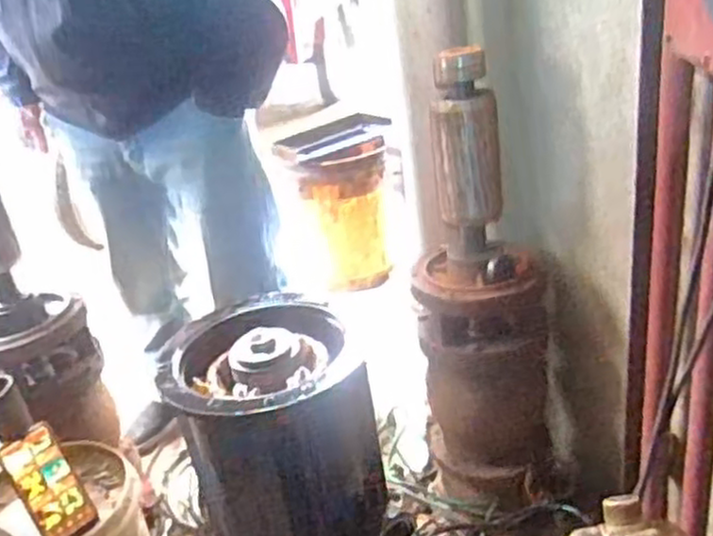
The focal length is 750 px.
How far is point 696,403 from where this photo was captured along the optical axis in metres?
0.898

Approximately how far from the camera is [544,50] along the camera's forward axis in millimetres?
1112

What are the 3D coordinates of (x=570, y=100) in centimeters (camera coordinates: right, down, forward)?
(31.1, -24.3, 108.6)

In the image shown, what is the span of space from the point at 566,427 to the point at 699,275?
0.538m

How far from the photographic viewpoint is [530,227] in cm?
129.6

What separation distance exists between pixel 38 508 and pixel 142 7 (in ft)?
2.356

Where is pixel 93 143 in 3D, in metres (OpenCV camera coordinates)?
(-0.443, -0.209, 1.260)

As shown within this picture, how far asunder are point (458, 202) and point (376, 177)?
2.667 ft

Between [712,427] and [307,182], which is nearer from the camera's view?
[712,427]

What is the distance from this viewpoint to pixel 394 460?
137.3 cm

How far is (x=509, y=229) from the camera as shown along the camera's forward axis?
4.463 feet

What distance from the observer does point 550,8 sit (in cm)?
107.2

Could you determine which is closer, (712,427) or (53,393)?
(712,427)

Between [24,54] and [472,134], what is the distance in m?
0.688

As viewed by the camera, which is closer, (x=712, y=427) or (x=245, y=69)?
(x=712, y=427)

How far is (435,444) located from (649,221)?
0.606 meters

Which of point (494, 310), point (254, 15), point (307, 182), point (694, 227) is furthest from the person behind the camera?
point (307, 182)

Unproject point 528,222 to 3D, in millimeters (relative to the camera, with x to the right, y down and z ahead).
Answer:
(300, -80, 1300)

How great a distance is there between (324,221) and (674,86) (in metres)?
1.203

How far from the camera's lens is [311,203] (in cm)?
192.0

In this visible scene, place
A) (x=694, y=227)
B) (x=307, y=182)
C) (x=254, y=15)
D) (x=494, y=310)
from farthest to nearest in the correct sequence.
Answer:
(x=307, y=182)
(x=494, y=310)
(x=254, y=15)
(x=694, y=227)

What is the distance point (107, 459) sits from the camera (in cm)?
118.3

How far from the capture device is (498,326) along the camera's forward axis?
1217 millimetres
